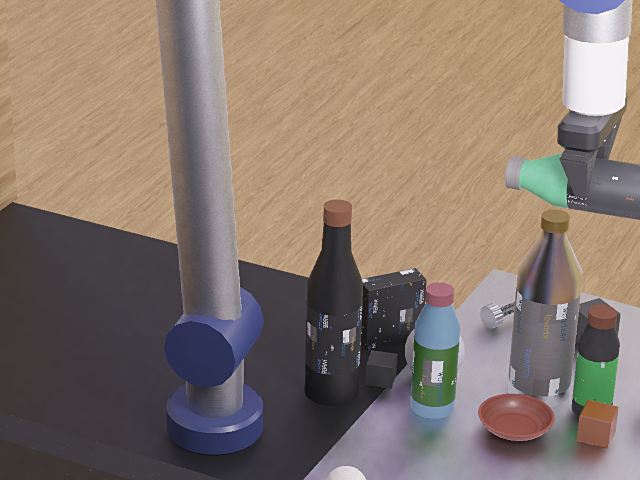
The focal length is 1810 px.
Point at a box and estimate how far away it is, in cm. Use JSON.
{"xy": [391, 307], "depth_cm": 206.4}
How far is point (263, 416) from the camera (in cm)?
195.5
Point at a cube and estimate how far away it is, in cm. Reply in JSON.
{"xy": [597, 423], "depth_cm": 190.7}
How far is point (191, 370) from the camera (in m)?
1.85
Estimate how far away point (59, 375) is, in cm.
201.6
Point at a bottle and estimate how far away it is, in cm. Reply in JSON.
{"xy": [546, 315], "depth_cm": 192.6}
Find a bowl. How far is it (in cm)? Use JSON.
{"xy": [516, 416], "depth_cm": 195.9}
